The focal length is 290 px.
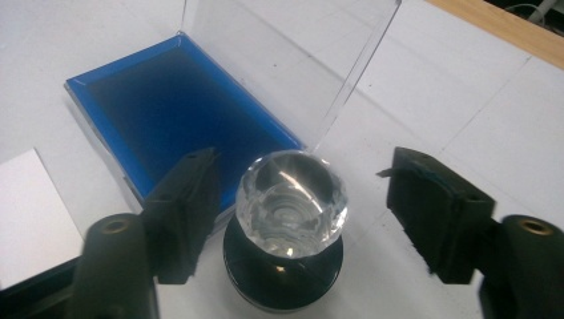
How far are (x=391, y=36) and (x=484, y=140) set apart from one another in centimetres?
11.9

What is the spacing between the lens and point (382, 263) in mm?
145

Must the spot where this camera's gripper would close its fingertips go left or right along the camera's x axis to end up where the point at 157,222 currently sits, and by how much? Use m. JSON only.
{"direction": "left", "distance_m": 0.038}

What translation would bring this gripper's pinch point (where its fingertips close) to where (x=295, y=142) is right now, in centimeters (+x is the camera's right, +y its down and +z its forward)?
(-0.1, -1.6, 5.0)

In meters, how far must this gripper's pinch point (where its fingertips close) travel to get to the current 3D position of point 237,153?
0.059

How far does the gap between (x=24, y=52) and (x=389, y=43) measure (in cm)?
28.7

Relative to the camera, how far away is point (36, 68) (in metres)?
0.206

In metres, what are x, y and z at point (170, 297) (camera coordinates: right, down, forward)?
(-0.050, 0.063, 0.131)

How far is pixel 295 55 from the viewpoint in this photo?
0.758 ft

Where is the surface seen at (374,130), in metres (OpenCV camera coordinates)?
(0.062, -0.019, 0.193)

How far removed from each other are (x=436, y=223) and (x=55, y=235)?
17.0cm

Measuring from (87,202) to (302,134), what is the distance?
0.421ft

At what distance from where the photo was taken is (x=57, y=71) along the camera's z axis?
0.676 feet

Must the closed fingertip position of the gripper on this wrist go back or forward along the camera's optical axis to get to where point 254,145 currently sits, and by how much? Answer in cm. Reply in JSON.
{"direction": "forward", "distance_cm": 5.1}

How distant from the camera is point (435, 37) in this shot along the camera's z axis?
256 mm

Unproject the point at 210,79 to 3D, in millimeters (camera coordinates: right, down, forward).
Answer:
(-46, -53, 190)

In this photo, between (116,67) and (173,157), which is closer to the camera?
(173,157)

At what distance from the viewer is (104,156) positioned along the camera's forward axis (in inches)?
6.72

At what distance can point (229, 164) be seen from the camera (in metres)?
0.156

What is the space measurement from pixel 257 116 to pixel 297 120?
32 mm

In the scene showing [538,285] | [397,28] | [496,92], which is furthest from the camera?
[397,28]

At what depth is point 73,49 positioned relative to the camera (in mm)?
219

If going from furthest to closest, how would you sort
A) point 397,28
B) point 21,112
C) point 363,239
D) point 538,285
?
point 397,28 > point 21,112 > point 363,239 > point 538,285

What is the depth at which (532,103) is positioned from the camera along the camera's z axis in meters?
0.218

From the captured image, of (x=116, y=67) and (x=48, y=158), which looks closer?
(x=48, y=158)

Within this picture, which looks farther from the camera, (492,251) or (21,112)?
(21,112)

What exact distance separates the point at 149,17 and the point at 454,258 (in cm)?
27.6
